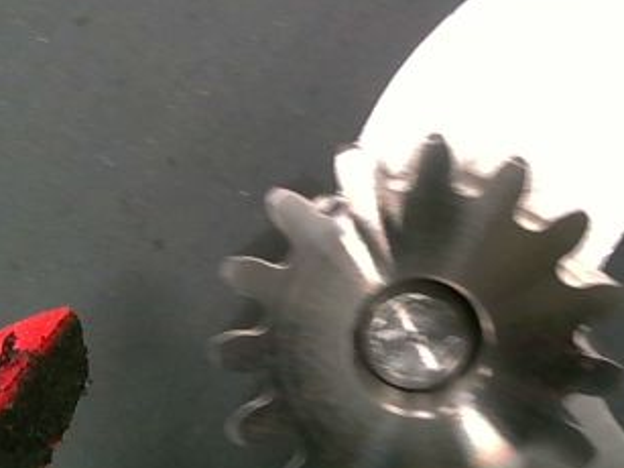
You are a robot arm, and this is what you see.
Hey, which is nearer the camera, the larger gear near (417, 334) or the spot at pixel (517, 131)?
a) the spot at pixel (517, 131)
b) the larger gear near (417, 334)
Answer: b)
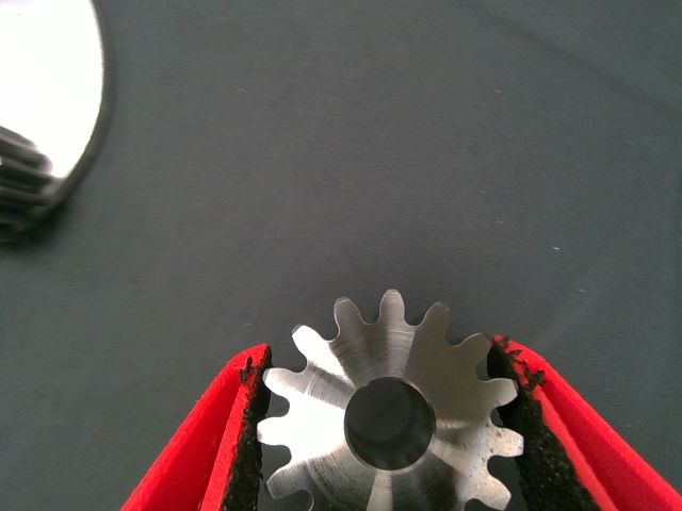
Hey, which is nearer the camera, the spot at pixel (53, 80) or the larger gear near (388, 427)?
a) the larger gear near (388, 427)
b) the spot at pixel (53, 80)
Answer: a)
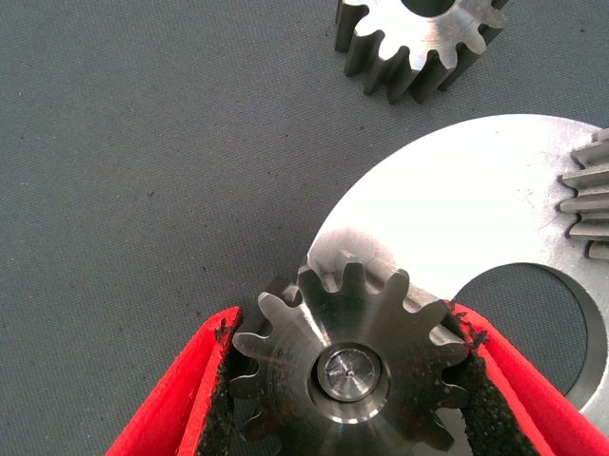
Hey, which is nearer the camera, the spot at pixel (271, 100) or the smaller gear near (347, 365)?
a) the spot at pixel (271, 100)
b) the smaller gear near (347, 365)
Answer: b)
